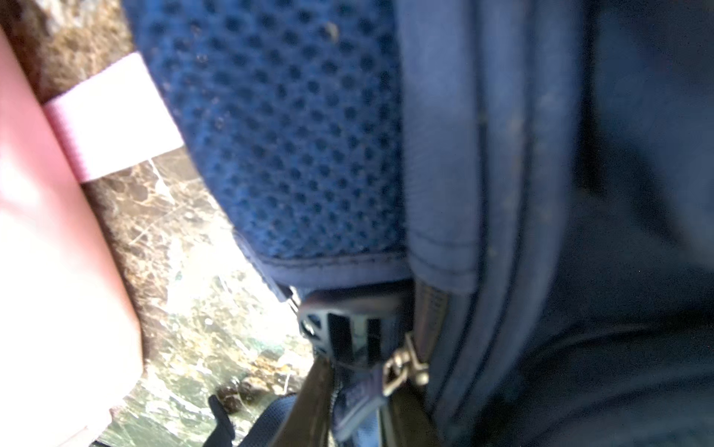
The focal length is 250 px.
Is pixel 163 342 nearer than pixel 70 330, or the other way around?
pixel 70 330

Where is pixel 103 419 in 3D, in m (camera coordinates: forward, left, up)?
(0.202, 0.204, -0.148)

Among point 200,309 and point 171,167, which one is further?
point 200,309

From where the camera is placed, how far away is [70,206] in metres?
0.095

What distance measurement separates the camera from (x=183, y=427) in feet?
0.609

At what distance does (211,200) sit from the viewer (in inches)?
3.59

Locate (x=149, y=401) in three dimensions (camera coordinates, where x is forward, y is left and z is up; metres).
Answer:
(0.179, 0.148, -0.119)

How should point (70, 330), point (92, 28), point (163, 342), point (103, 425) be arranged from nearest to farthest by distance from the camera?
point (92, 28) → point (70, 330) → point (163, 342) → point (103, 425)

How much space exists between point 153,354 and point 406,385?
0.516 feet

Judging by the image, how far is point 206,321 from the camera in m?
0.122

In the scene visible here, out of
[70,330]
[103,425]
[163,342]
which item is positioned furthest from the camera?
[103,425]

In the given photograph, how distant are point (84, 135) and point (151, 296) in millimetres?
71

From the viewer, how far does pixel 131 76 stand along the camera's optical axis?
0.077m

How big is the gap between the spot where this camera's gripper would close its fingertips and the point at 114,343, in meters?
0.126

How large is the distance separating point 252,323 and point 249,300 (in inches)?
0.53

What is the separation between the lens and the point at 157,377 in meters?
0.160

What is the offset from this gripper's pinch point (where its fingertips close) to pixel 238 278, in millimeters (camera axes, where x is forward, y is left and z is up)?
(10, 50, 29)

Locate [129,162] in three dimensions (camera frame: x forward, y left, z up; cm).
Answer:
(9.1, 8.2, 2.1)

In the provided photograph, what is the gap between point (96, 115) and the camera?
0.086 metres

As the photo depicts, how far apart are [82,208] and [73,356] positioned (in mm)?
67

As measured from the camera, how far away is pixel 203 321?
0.123 meters

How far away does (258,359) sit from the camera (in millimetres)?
127

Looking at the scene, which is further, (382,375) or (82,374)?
(82,374)

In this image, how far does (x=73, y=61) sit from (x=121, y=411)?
242mm

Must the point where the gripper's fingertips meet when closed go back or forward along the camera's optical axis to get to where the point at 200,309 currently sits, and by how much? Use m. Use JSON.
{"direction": "forward", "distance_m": 0.025}

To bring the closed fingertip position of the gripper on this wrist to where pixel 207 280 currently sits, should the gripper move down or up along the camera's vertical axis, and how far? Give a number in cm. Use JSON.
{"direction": "up", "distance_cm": 2.7}

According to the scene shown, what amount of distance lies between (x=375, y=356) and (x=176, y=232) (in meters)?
0.090
